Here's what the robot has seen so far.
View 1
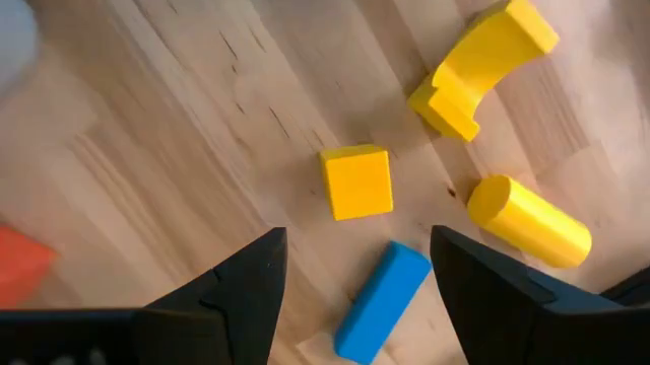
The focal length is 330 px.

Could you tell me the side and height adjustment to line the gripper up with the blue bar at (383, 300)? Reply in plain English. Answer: The move is 2.0 cm to the right and 7.5 cm down.
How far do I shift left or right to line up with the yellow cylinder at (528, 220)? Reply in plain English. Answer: Should be 9.2 cm to the right.
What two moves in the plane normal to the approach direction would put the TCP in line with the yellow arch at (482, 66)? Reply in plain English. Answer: I'd say 6.6 cm to the right and 5.3 cm up.
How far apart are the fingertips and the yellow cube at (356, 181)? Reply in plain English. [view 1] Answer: 4.7 cm.
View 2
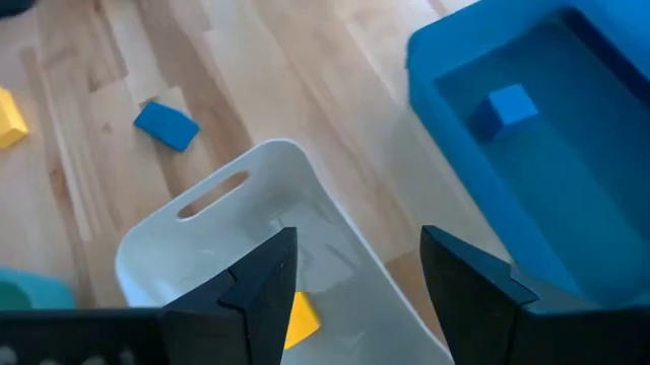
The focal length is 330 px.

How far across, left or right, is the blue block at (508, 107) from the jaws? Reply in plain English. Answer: 13.2 cm to the right, approximately.
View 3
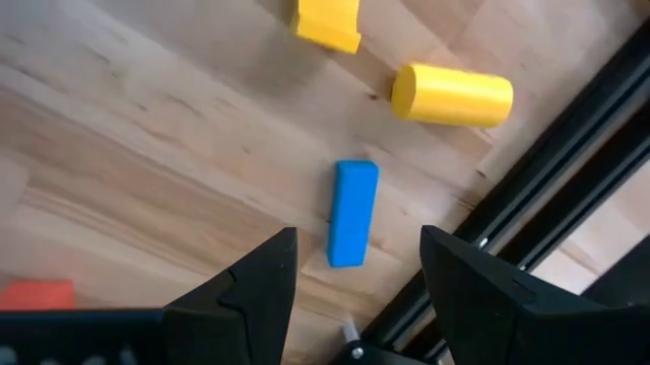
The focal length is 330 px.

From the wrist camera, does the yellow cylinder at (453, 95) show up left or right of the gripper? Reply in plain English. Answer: Hmm, right.
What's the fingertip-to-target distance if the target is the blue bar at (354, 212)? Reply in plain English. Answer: The blue bar at (354, 212) is 10.6 cm away.
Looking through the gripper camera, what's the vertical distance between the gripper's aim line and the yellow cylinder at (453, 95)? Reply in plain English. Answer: Target offset 3.8 cm up.
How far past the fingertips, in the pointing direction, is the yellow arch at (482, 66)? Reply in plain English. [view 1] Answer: 7.8 cm or so.
